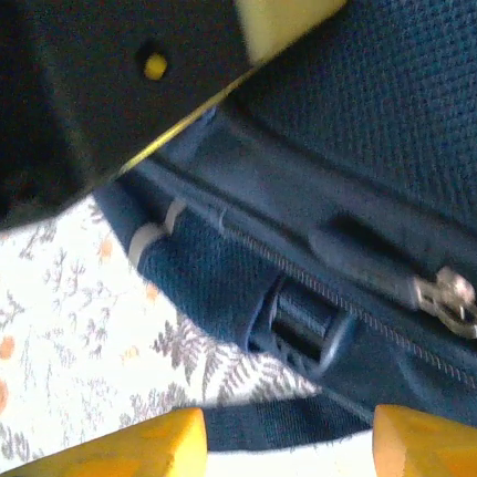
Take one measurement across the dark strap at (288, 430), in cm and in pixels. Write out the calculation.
Physical size ≈ 2.3 cm
Edges: (285, 400), (290, 448)
Size in the image = √((290 - 285)² + (448 - 400)²) = 48 px
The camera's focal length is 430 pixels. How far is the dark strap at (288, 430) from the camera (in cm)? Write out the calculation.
Depth = focal length × physical size / size in the image = 430 × 2.3 / 48 = 20.6 cm
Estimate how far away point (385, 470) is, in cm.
8.4
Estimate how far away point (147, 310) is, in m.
0.274
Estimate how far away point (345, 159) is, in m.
0.088
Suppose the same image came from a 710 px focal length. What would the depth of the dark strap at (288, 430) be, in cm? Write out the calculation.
Depth = focal length × physical size / size in the image = 710 × 2.3 / 48 = 34.0 cm
